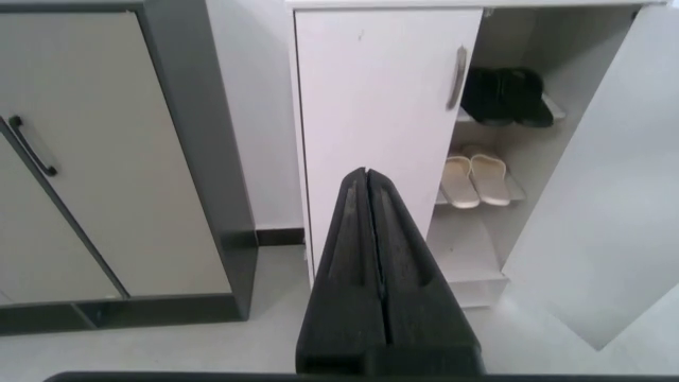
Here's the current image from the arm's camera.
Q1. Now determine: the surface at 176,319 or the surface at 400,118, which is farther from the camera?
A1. the surface at 176,319

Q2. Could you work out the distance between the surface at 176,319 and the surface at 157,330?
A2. about 2.3in

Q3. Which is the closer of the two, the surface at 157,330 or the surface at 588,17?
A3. the surface at 588,17

